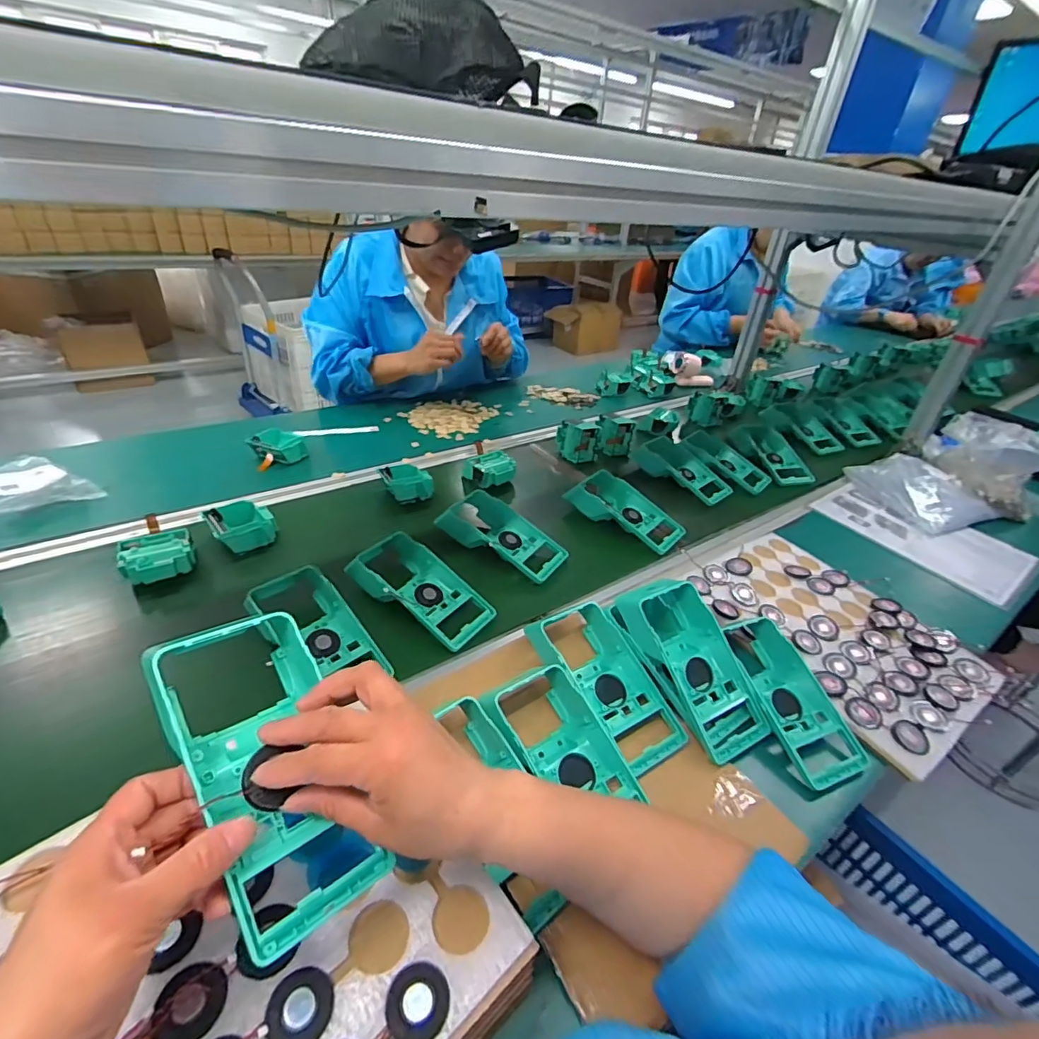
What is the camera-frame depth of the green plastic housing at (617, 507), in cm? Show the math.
Edges: (582, 480), (673, 550)
True size across the view ≈ 18.3 cm
Apparent size = sqrt((673 - 582)^2 + (550 - 480)^2) = 115 px
Focal length ≈ 520 px
Distance from the camera = focal length * true size / apparent size = 520 * 18.3 / 115 = 82.7 cm
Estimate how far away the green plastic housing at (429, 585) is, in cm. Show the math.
Edges: (367, 548), (472, 640)
True size across the view ≈ 17.1 cm
Apparent size = sqrt((472 - 367)^2 + (640 - 548)^2) = 140 px
Distance from the camera = focal length * true size / apparent size = 520 * 17.1 / 140 = 63.5 cm
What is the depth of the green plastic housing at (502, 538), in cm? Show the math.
Edges: (455, 503), (553, 574)
True size across the view ≈ 17.5 cm
Apparent size = sqrt((553 - 455)^2 + (574 - 503)^2) = 121 px
Distance from the camera = focal length * true size / apparent size = 520 * 17.5 / 121 = 75.2 cm
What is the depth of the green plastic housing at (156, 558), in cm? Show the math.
Edges: (118, 568), (194, 547)
True size across the view ≈ 9.8 cm
Apparent size = sqrt((194 - 118)^2 + (568 - 547)^2) = 79 px
Distance from the camera = focal length * true size / apparent size = 520 * 9.8 / 79 = 64.5 cm
